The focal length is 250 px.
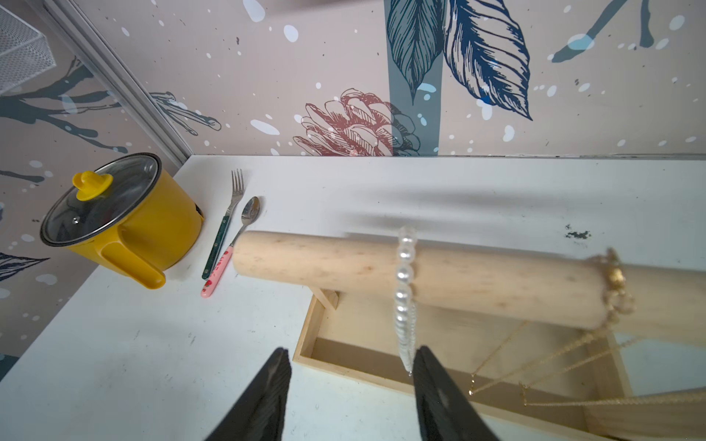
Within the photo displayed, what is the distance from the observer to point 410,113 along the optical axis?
0.446 m

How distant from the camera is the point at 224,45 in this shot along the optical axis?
43.5 centimetres

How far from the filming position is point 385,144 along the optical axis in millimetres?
503

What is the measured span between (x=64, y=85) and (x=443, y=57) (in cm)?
66.7

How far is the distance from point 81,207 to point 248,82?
320 mm

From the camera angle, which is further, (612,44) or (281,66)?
(281,66)

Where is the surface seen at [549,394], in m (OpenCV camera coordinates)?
(0.194, 0.161, 0.241)

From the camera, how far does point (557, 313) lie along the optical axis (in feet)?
0.232

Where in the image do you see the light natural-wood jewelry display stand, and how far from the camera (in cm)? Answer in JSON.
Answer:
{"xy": [324, 263], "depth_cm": 8.8}

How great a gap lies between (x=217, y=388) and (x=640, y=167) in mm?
650

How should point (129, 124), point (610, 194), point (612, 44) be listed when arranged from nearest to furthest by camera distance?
point (612, 44), point (610, 194), point (129, 124)

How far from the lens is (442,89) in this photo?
40.4cm

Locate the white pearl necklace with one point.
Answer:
(405, 274)

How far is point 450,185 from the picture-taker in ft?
1.355

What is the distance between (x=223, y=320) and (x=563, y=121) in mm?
591

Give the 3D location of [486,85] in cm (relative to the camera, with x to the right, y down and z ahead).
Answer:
(21.2, -19.4, 38.6)

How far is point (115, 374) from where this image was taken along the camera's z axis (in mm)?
335

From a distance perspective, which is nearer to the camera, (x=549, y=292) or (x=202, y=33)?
(x=549, y=292)

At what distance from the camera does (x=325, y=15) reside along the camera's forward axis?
0.368 metres
